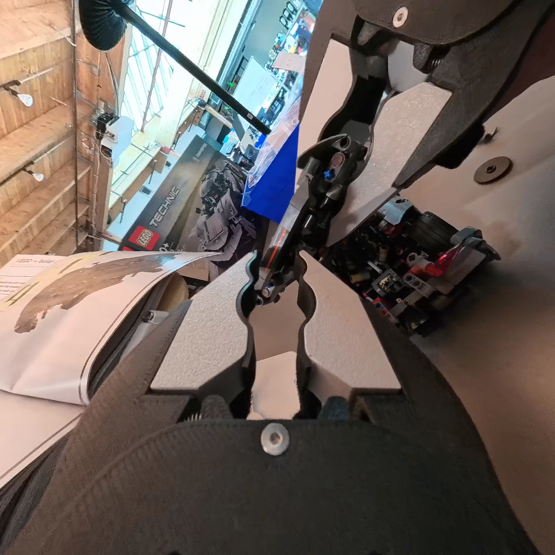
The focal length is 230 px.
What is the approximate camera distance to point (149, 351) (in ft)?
0.239

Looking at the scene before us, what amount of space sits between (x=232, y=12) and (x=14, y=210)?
5.200m

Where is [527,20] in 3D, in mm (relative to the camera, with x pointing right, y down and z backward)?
(82, -84, -76)

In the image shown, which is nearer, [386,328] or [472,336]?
[386,328]

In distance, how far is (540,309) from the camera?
137 mm

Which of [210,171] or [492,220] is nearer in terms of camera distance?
[492,220]

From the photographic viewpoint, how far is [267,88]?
4433mm

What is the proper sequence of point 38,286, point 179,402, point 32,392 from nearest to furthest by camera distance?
point 179,402 → point 32,392 → point 38,286

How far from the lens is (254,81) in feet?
14.380

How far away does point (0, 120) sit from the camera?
9.124 ft

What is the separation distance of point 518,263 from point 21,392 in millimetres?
387

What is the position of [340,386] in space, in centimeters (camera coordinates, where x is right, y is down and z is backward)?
(1.7, 3.0, -6.4)

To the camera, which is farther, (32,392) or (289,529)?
(32,392)

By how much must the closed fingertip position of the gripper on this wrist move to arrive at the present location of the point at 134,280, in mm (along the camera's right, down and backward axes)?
(-149, 19, -90)

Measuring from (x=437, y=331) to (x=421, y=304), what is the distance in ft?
0.110

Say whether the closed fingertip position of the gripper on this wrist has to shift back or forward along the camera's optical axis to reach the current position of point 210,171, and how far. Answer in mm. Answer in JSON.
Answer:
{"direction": "forward", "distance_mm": 429}

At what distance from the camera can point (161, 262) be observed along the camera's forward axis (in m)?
0.286

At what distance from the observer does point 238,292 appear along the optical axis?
0.320 feet

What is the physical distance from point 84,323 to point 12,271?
0.238 m

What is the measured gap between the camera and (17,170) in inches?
132.22

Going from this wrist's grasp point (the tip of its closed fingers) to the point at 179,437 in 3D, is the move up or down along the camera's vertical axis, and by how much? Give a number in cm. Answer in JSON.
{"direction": "down", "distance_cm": 4.9}

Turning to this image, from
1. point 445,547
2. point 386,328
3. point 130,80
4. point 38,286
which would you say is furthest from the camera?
point 130,80

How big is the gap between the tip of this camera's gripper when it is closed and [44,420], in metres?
0.212

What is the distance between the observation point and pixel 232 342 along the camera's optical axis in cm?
7.5

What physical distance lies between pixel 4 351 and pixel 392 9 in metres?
0.364

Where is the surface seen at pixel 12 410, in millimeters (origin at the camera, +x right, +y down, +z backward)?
(-205, 103, -180)

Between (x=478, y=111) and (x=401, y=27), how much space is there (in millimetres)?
47
